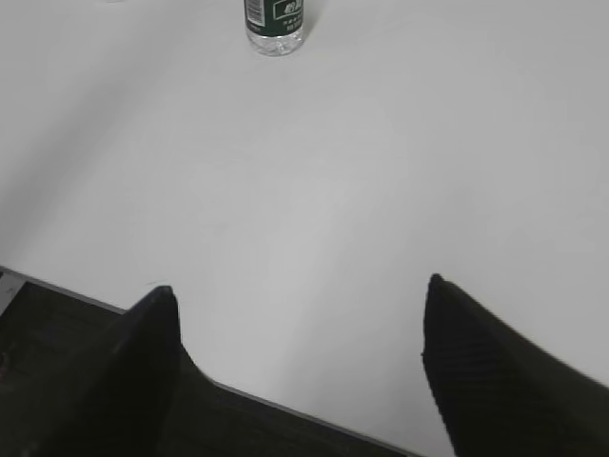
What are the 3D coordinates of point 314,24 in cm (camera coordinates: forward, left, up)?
(52.5, -0.9, 20.9)

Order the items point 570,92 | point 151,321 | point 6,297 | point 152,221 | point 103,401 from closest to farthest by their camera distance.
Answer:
point 103,401 → point 151,321 → point 152,221 → point 570,92 → point 6,297

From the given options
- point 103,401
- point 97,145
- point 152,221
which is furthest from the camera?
point 97,145

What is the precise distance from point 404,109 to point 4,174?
36.3 cm

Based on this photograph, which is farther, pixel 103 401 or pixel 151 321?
pixel 151 321

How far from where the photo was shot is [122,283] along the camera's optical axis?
349 mm

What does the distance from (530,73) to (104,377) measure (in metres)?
0.514

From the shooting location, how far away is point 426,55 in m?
0.499

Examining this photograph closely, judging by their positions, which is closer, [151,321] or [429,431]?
[151,321]

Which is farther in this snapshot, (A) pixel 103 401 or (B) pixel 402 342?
(B) pixel 402 342

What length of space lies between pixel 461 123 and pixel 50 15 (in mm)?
458

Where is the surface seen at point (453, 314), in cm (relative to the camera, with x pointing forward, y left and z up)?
(10.1, -3.2, -2.2)

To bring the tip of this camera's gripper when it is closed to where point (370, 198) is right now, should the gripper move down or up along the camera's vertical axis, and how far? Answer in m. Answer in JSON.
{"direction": "up", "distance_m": 0.037}

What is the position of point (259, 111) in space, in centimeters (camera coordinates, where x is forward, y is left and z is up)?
(44.8, 4.6, 9.6)

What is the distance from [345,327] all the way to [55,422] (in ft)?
0.920

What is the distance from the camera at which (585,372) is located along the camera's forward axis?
0.319m

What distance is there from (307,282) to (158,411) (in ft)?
0.824

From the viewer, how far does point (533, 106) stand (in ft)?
1.504

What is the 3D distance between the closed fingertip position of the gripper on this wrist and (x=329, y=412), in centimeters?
21.0

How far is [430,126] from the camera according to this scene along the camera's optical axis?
1.448ft

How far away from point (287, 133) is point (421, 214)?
0.143 meters

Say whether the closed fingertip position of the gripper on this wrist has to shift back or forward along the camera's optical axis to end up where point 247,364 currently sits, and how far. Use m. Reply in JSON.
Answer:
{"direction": "forward", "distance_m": 0.198}

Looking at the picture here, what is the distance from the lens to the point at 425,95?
0.464m

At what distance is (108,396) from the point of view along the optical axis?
3.09 inches

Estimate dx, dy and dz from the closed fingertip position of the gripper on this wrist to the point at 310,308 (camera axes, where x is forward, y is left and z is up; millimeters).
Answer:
(220, -4, -46)

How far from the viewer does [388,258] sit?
0.363m

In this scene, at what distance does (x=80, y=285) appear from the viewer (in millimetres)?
348
